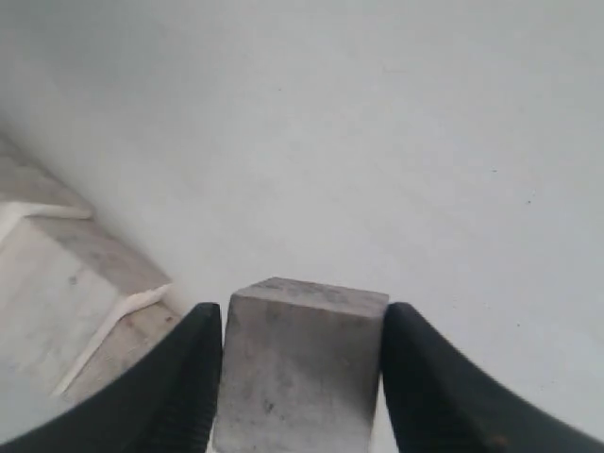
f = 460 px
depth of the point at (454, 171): 271 mm.
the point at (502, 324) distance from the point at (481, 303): 16 mm.
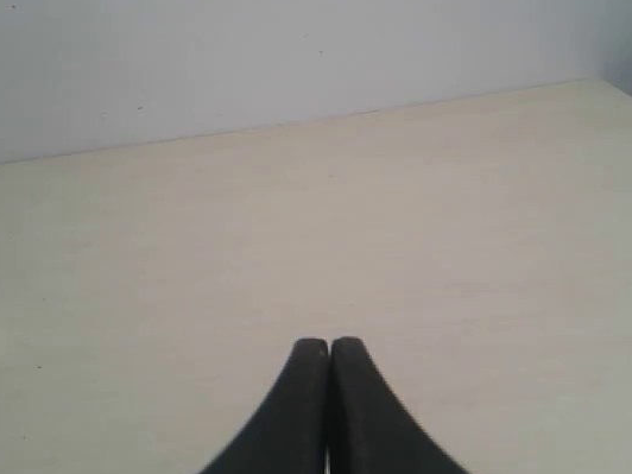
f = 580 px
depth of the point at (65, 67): 644 mm.
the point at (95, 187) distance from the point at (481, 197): 391 mm.
